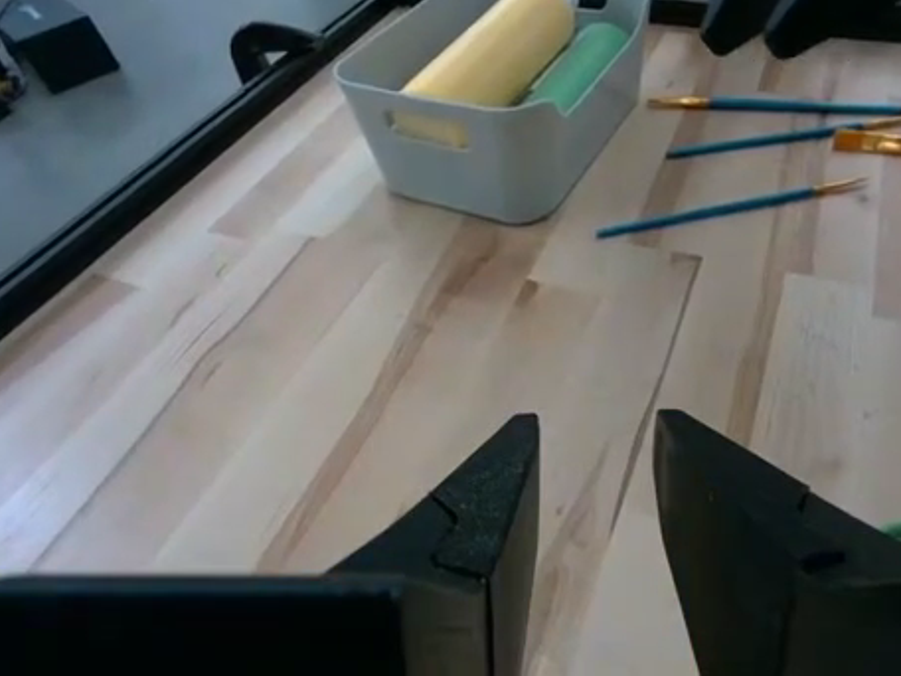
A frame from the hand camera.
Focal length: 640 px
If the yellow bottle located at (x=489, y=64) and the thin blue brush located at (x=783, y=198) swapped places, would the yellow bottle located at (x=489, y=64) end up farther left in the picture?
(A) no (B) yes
(A)

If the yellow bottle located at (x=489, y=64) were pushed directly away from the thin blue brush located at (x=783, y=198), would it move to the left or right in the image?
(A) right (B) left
(B)

